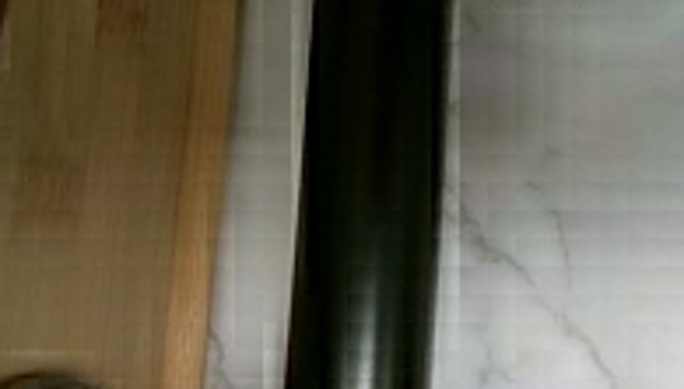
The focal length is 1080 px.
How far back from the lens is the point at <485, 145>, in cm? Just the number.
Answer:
23.7
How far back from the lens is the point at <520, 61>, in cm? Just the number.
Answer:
23.7
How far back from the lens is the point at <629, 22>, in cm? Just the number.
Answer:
23.4
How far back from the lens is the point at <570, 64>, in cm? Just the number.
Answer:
23.6
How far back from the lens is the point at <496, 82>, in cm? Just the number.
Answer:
23.8
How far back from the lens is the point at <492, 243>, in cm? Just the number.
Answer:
23.5
